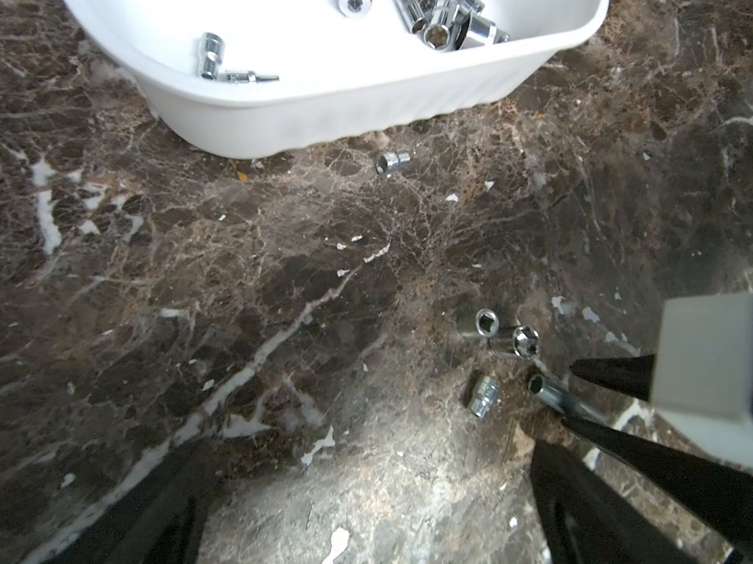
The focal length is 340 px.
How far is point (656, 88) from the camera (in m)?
0.283
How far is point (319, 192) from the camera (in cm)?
17.9
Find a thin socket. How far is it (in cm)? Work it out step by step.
Pixel: (485, 390)
Edge pixels: (474, 414), (492, 378)
Size in the image = sqrt((492 - 474)^2 + (414 - 378)^2) = 40 px
Real size: about 2.0 cm
Distance from the camera = focal length * real size / size in the image = 340 * 2.0 / 40 = 17.0 cm
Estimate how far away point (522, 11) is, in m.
0.196
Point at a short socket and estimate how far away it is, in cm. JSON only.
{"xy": [211, 42], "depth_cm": 17.2}
